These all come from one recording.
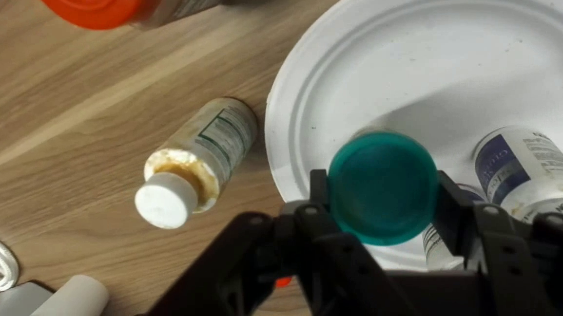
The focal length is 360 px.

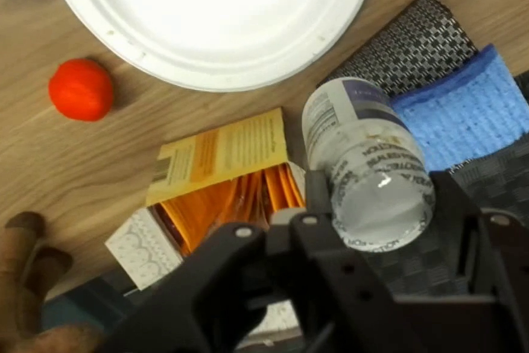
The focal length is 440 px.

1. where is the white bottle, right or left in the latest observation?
Right
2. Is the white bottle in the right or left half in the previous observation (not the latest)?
Left
